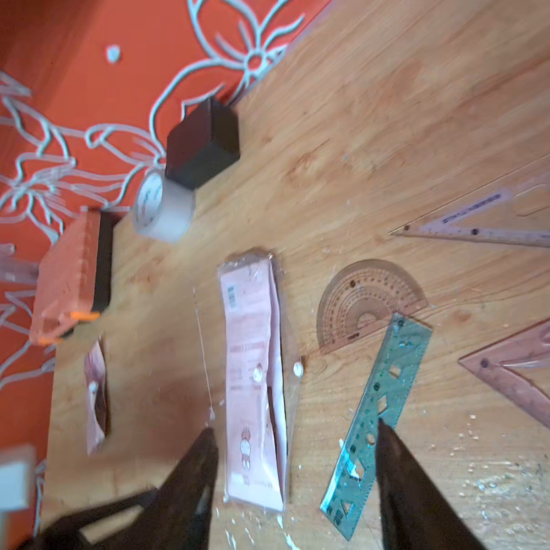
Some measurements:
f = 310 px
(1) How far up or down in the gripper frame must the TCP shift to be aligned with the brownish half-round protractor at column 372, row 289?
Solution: down by 4.1 centimeters
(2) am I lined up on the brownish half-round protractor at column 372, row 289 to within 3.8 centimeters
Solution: no
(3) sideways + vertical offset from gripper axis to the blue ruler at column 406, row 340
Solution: right by 8.0 centimeters, down by 6.1 centimeters
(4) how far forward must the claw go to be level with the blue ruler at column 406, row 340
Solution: ~12.2 centimeters
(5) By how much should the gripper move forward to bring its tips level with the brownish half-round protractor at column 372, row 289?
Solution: ~15.9 centimeters
